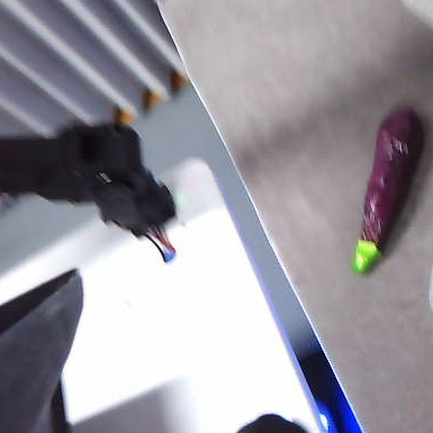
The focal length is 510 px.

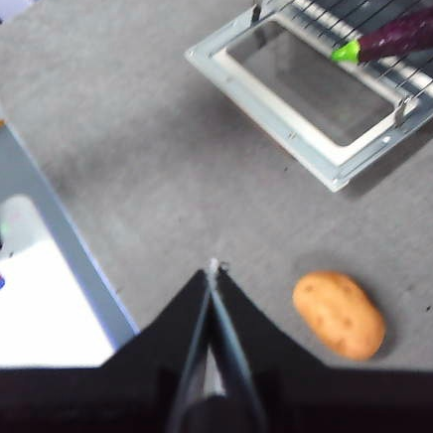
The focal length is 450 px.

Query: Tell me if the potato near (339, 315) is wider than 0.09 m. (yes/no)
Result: no
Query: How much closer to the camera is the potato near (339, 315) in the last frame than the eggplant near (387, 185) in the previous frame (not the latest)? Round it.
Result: 0.06 m
